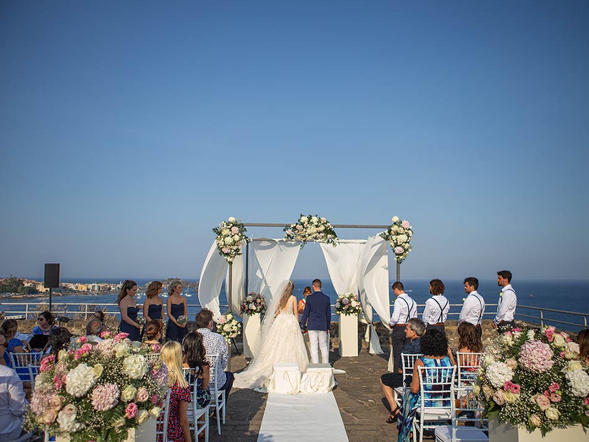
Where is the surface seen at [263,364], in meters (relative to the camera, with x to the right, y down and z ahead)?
(-0.56, 2.61, 8.37)

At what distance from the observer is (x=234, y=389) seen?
7805mm

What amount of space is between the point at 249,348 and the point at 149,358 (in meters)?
7.11

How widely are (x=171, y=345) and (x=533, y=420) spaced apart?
3.04 meters

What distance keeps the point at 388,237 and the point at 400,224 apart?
40cm

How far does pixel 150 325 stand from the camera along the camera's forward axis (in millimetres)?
5119

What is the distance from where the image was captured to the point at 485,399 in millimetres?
3465

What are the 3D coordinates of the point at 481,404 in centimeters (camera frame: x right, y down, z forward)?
(142, 139, 349)

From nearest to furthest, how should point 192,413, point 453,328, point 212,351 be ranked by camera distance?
point 192,413, point 212,351, point 453,328

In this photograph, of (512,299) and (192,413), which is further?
(512,299)

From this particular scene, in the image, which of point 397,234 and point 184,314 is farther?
point 397,234

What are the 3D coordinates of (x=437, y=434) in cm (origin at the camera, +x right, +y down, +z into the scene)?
(135, 203, 437)

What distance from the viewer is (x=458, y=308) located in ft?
188

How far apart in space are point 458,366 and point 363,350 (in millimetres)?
7001

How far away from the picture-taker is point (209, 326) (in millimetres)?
6210

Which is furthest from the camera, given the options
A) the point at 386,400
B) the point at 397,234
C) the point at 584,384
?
the point at 397,234

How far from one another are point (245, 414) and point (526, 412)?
4.23m

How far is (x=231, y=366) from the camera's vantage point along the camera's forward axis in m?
9.56

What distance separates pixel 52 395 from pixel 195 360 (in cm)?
213

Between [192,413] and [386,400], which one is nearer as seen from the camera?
[192,413]

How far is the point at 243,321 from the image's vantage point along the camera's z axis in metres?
10.6

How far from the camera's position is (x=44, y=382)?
2.97 meters

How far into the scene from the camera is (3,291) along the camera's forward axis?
18.2 meters
